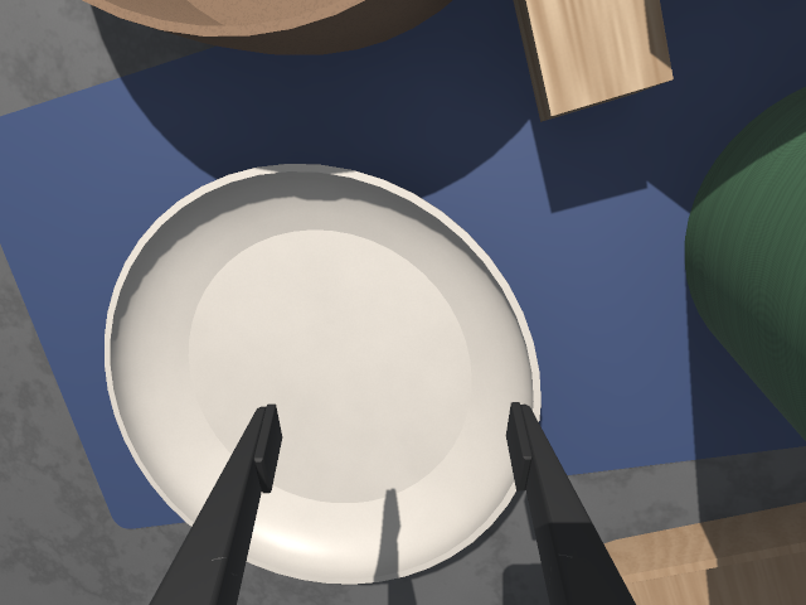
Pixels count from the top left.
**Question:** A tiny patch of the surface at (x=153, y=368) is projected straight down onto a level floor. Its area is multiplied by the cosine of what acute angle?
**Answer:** 31 degrees.

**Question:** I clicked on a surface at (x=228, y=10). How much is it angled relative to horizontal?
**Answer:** 0 degrees.

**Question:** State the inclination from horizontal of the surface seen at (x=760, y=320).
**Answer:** 87 degrees.

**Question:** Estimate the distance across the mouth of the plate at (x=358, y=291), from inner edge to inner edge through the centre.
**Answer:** 17.8 centimeters.

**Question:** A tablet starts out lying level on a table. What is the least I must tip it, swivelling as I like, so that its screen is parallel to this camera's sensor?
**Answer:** 18 degrees.

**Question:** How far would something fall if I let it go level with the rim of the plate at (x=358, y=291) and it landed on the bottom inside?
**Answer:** 2.1 centimeters.

